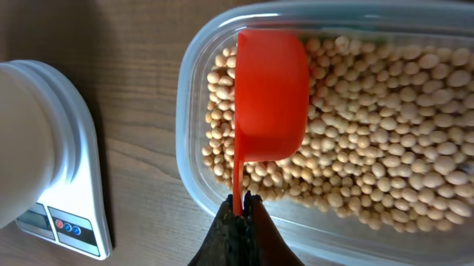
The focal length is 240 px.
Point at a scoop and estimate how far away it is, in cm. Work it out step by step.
Location: (272, 76)
Edge pixels: (235, 122), (305, 123)
Apparent size = √((305 - 235)² + (123 - 122)²) = 70 px
True size ≈ 2.9 cm
Depth = focal length · true size / apparent size = 240 · 2.9 / 70 = 9.9 cm
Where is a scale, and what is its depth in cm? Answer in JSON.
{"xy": [64, 219], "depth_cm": 27.2}
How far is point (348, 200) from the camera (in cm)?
13.5
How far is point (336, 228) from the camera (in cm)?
12.8
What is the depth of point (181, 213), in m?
0.238
